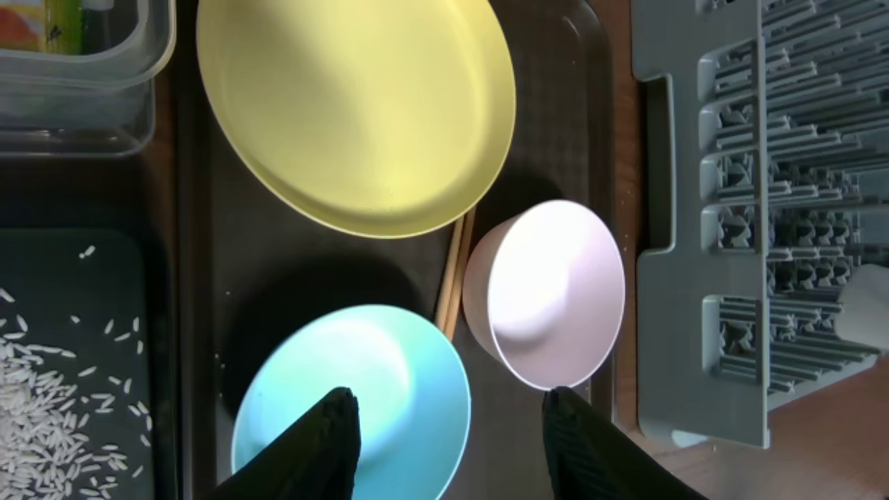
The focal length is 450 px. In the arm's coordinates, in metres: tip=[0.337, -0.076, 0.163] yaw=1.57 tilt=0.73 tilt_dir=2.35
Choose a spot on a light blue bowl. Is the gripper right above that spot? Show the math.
Light blue bowl: at (403, 382)
Spot straight below the gripper: (273, 322)
Offset right in the image ≈ 0.075 m
Offset up in the image ≈ -0.040 m
Image right, in the arm's axes = (cos(yaw), sin(yaw)) = (cos(1.57), sin(1.57)) = (0.001, 1.000)
Image up, in the arm's axes = (-sin(yaw), cos(yaw)) = (-1.000, 0.001)
Move = offset right × image right + offset up × image up = 0.075 × (0.001, 1.000) + (-0.040) × (-1.000, 0.001) = (0.040, 0.075) m
Target = tip + move = (0.337, -0.076) + (0.040, 0.075) = (0.377, -0.001) m
Length of the move = √(0.040² + 0.075²) = 0.085 m
Lined up (within 0.02 m)? 0.085 ≥ 0.02, so no
